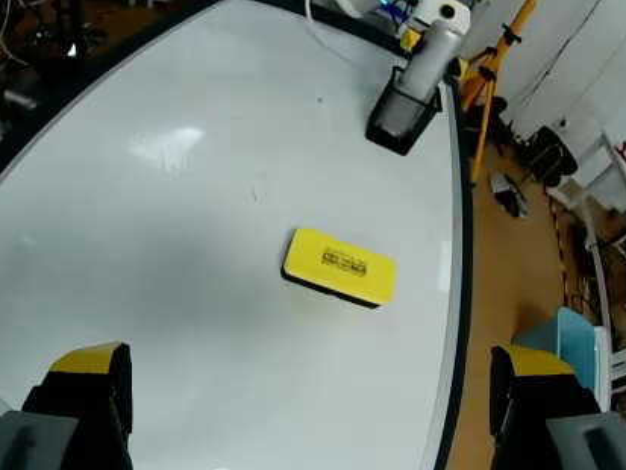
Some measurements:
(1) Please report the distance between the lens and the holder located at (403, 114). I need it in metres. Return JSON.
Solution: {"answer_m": 0.418}
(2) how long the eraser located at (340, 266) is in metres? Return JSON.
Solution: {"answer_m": 0.113}
